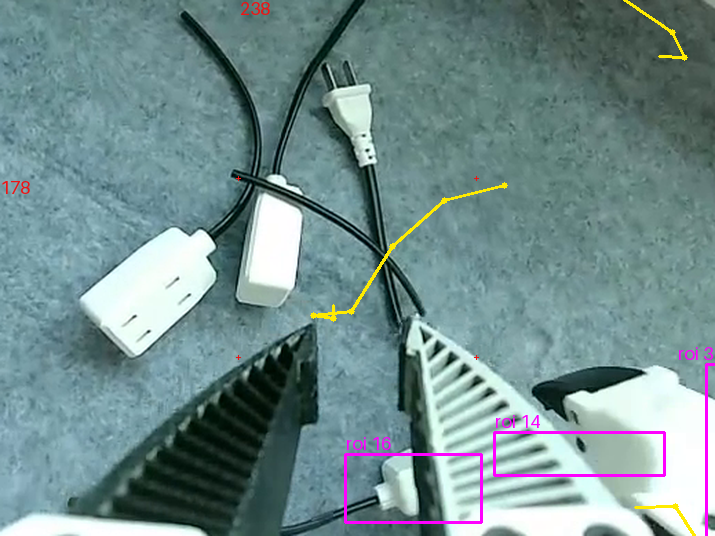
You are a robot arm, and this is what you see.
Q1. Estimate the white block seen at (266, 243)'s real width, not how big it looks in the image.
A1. 2.2 cm

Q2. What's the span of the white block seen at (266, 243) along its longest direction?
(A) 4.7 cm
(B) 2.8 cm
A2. A

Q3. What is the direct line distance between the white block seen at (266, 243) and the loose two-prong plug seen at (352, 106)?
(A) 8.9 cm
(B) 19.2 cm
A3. A

